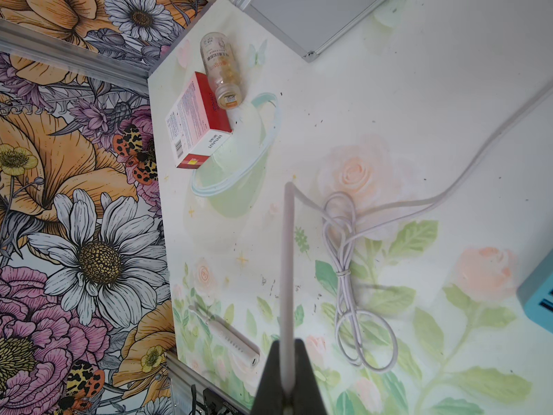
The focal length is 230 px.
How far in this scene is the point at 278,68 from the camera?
34.6cm

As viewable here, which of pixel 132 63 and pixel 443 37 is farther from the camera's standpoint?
pixel 132 63

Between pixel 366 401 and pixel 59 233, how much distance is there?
676 mm

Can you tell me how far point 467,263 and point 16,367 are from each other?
0.791m

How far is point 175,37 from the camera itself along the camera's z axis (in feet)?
1.859

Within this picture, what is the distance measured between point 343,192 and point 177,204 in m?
0.435

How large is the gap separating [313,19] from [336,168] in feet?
0.498

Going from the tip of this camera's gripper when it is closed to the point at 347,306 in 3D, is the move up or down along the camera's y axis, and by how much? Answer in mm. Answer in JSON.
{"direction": "down", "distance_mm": 65}

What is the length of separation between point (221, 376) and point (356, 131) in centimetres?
52.6

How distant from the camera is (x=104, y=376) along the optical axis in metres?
0.569

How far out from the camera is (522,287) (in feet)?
0.588

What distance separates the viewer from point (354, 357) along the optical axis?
0.290 meters

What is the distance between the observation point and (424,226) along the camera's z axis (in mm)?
231

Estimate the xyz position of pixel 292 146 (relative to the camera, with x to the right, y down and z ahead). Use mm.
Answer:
(24, -81, 336)

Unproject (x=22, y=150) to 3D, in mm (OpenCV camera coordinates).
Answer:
(-529, -111, 514)

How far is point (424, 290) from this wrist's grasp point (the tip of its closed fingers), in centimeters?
20.8

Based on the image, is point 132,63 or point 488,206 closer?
point 488,206

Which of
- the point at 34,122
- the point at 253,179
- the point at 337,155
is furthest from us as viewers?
the point at 34,122

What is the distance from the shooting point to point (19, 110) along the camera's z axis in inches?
20.38

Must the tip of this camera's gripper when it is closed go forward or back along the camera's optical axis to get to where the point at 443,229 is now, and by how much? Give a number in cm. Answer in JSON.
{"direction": "forward", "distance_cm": 12.8}

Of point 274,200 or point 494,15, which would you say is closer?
point 494,15

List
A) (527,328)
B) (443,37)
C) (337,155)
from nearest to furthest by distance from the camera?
(527,328) < (443,37) < (337,155)

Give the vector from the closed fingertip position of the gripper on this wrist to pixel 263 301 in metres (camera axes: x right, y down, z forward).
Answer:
(-0.027, 0.097, 0.302)

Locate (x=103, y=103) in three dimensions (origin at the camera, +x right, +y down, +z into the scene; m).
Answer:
(-0.440, -0.245, 0.621)

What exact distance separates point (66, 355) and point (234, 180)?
1.766ft

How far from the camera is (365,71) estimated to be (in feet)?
0.862

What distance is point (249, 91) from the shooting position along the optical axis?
1.277 ft
